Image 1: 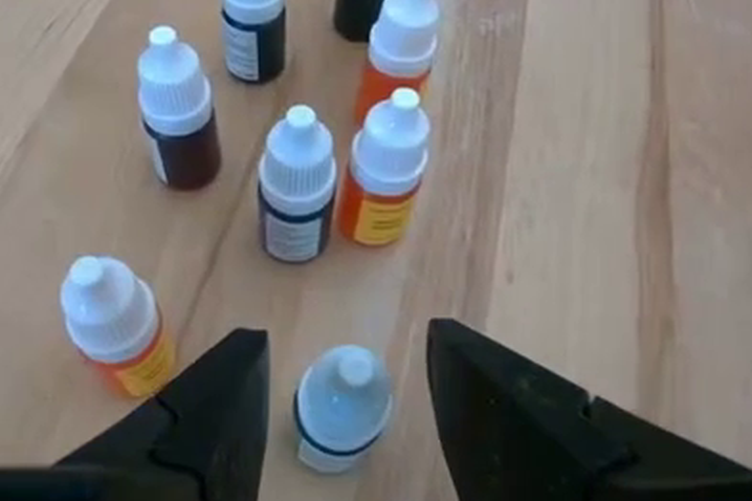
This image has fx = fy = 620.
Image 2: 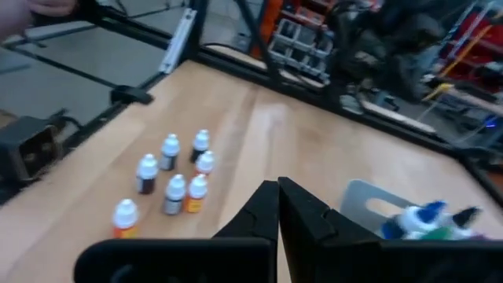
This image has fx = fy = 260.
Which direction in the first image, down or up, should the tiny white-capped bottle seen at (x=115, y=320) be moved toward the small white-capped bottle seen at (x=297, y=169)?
Up
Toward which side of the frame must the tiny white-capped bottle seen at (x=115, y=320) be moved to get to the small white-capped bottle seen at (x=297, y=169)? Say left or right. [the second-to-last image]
Right
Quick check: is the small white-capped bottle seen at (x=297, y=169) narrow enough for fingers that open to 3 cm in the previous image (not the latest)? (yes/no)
Yes
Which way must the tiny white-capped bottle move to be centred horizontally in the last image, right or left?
Right
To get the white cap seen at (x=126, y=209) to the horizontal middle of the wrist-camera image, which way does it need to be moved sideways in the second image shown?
Right
